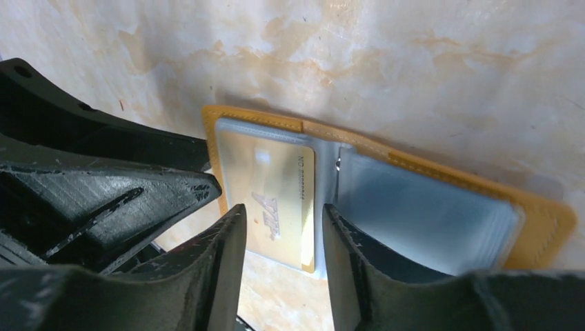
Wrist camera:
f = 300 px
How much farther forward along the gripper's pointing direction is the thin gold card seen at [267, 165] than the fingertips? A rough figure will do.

2 cm

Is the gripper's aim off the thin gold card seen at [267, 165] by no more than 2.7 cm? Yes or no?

Yes

